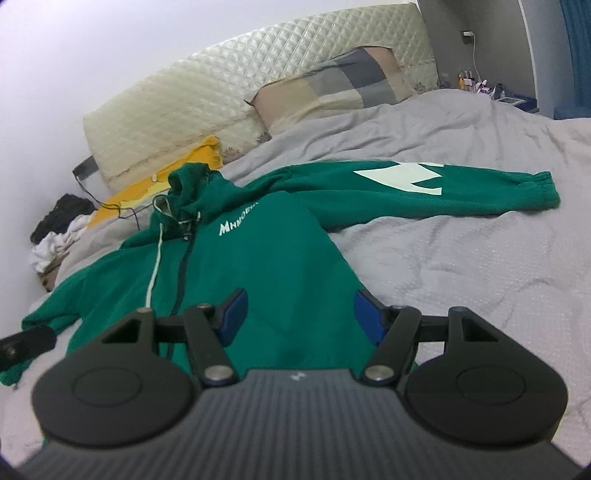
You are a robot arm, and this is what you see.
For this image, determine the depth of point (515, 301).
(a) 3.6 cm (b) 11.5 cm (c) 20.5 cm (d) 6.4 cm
(c)
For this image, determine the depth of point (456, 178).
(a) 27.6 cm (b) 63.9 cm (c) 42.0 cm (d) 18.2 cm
(c)
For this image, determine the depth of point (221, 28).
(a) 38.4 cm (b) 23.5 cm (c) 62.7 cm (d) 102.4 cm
(d)
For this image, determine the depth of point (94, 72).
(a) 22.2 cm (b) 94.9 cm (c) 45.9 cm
(b)
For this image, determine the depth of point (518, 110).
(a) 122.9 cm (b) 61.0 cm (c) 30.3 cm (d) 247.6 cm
(b)
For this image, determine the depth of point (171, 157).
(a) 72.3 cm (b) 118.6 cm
(b)
